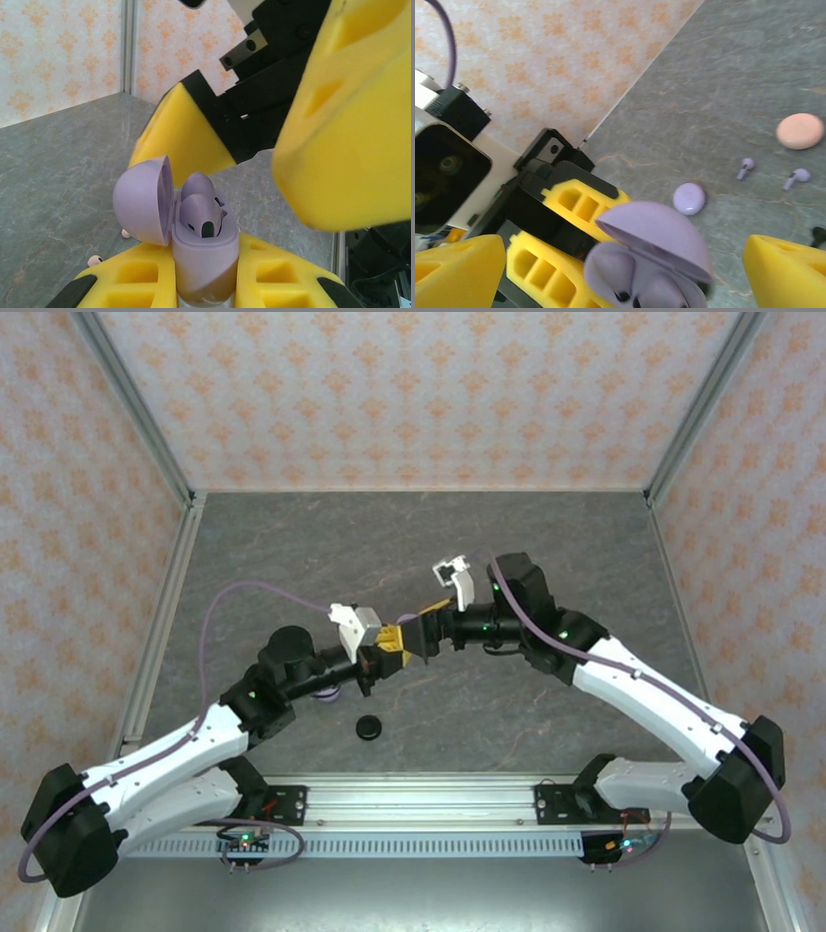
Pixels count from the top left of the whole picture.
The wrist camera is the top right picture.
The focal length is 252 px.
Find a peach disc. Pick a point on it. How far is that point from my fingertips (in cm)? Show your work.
Where the fingertips would meet: at (624, 246), depth ≈ 9.3 cm
Peach disc: at (800, 131), depth ≈ 31.1 cm
Ahead = object depth - fingertip depth = 31.1 - 9.3 = 21.8 cm
Right of the fingertips ≈ 22.2 cm
Down from the fingertips ≈ -6.0 cm
Straight-line distance = sqrt(ahead^2 + right^2 + down^2) = sqrt(21.8^2 + 22.2^2 + (-6.0)^2) = 31.7 cm
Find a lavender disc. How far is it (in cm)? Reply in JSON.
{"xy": [690, 197], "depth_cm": 37.2}
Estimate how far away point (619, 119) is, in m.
0.62
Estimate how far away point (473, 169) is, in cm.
11.3
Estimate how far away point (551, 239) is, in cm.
16.1
